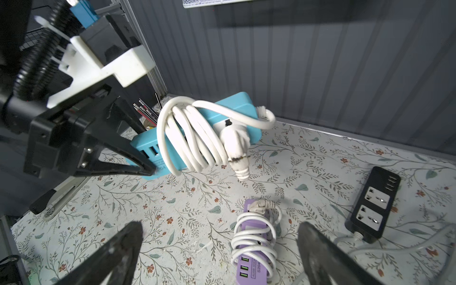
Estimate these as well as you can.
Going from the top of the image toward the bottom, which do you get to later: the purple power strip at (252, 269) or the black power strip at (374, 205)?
the purple power strip
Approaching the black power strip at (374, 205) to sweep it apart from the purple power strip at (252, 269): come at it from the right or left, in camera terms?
left
